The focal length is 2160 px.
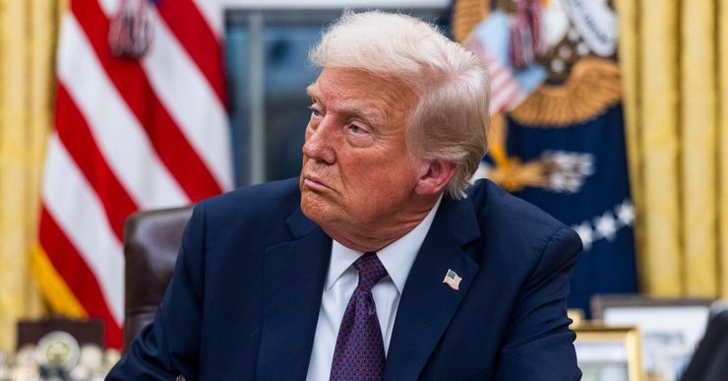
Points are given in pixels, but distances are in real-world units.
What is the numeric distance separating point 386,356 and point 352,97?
50 cm

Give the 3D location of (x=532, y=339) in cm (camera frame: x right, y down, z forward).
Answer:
(30, 27, 390)

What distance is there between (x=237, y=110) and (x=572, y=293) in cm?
157

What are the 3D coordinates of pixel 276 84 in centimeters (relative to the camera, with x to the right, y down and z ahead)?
(-36, -44, 887)

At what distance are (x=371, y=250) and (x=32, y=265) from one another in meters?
4.38

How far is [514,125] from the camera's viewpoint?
8.36m

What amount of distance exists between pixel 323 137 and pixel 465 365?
490 mm

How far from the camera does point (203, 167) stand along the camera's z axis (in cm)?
852

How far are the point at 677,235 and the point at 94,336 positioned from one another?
2595 mm

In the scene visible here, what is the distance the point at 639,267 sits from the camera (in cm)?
839

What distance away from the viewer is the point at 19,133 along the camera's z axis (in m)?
8.32

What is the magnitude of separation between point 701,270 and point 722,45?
0.85 meters

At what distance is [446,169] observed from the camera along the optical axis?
4.09 m

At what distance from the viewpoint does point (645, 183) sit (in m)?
8.27

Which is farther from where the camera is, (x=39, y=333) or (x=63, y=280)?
(x=63, y=280)

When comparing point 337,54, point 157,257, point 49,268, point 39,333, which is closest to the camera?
point 337,54

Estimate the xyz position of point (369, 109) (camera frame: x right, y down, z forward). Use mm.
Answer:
(10, -143, 3829)

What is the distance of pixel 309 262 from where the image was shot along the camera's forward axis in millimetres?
4187

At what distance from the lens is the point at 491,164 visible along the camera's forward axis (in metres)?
8.37

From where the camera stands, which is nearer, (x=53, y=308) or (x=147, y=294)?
(x=147, y=294)

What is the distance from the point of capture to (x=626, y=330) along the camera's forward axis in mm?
5035

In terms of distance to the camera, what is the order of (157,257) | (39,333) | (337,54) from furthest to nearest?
1. (39,333)
2. (157,257)
3. (337,54)

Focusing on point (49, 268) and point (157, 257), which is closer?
point (157, 257)
